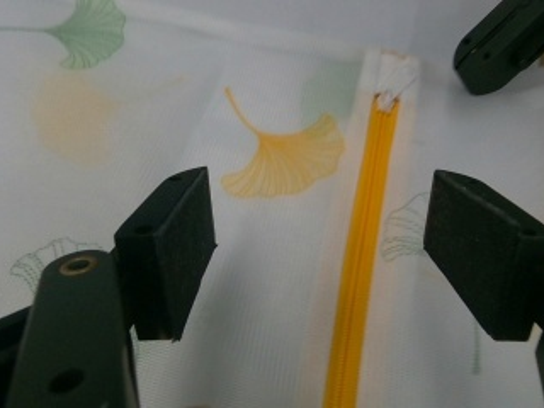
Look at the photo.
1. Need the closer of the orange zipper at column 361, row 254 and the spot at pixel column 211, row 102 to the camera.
the orange zipper at column 361, row 254
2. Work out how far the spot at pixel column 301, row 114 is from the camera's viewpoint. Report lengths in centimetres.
16.0 centimetres
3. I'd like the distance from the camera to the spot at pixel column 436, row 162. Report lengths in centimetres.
15.0 centimetres
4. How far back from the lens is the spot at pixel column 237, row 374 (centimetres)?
11.1 centimetres
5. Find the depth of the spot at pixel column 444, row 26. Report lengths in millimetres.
196 millimetres
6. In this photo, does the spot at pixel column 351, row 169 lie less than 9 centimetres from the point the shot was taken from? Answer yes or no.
no
